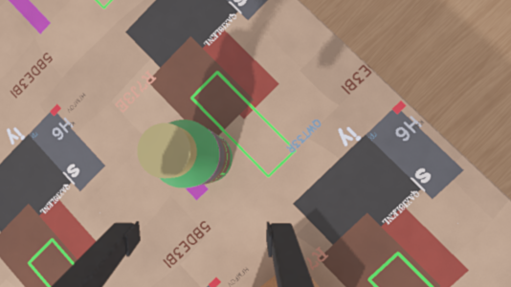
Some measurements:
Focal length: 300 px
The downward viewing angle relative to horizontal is 84 degrees.
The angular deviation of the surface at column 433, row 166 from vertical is 90 degrees.
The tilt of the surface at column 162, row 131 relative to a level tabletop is 0 degrees.
